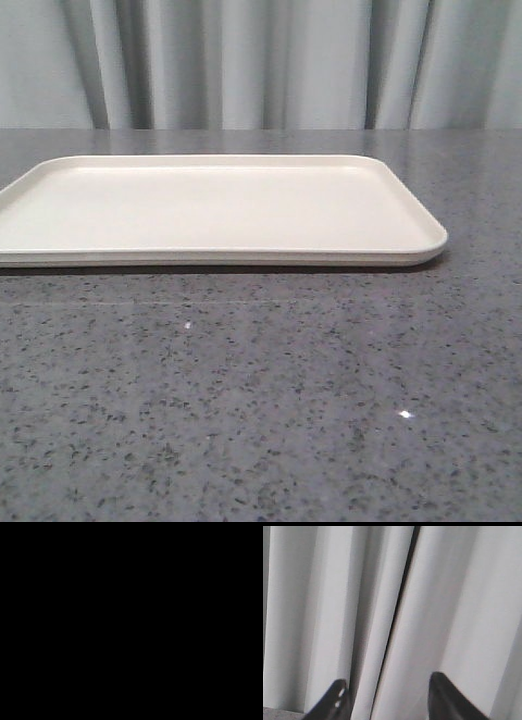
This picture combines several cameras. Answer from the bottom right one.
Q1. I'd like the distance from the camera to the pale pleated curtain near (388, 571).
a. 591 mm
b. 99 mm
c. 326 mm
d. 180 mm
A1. a.

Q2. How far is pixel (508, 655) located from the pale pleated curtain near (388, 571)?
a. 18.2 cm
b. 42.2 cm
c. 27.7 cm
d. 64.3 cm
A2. c.

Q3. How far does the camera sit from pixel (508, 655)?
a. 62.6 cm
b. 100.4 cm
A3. a.

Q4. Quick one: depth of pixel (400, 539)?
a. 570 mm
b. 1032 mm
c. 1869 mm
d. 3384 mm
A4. a.

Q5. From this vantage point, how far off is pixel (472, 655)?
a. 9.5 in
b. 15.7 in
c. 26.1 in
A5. c.

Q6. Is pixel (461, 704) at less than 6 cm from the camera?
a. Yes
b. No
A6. b.

